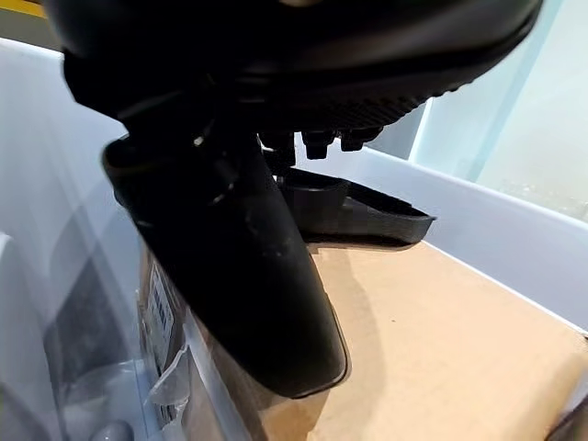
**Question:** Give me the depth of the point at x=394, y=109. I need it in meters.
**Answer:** 0.067 m.

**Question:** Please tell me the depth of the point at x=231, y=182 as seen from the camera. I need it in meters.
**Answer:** 0.062 m.

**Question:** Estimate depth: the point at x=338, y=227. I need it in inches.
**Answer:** 5.8 in.

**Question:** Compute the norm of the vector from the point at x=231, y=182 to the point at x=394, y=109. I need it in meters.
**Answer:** 0.043 m.

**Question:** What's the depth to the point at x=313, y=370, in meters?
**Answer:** 0.087 m.

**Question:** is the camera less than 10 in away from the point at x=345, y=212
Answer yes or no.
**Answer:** Yes.

